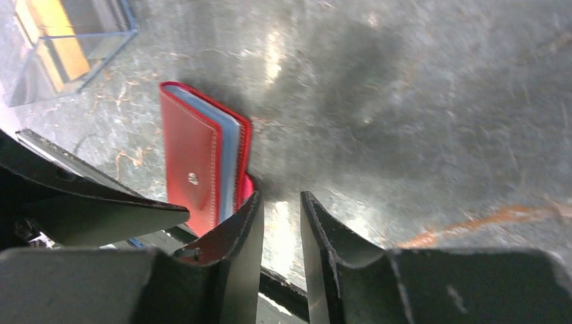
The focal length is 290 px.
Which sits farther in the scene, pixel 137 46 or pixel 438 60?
pixel 137 46

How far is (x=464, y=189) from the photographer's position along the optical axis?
0.389ft

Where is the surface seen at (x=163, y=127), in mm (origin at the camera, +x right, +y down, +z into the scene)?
(-88, -26, 211)

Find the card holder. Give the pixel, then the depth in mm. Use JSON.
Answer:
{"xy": [101, 47], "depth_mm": 224}

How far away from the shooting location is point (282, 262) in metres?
0.214

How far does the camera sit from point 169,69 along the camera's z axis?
0.211 meters

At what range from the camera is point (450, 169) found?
0.119 m

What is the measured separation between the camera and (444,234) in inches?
5.16

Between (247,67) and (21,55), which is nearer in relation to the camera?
(247,67)

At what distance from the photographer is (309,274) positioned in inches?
4.28

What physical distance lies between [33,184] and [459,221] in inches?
7.58

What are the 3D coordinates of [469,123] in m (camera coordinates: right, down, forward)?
(0.070, -0.015, 0.109)

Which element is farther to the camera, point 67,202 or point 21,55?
point 21,55

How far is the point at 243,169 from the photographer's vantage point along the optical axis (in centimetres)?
19.5

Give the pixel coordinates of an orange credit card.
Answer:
[57, 37]

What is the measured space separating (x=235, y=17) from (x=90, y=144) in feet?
1.063

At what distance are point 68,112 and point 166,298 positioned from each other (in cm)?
45.0

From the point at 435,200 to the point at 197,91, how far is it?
0.524 feet

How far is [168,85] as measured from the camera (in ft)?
0.659
